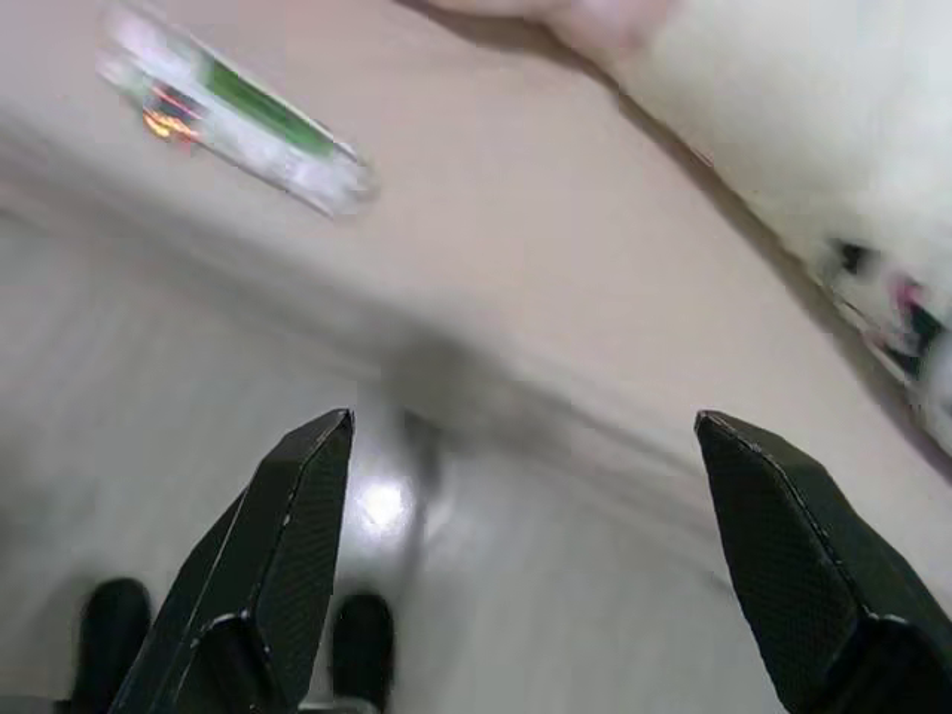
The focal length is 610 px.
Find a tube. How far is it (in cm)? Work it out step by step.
Position in the image: (237, 112)
Endpoints: (107, 38), (350, 209)
Span in pixels = sqrt((350 - 107)^2 + (209 - 38)^2) = 297 px
True span: about 12.6 cm
Distance = focal length * true span / span in pixels = 610 * 12.6 / 297 = 25.9 cm
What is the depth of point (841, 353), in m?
0.283
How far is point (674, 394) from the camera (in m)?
0.277
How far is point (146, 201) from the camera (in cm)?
26.5
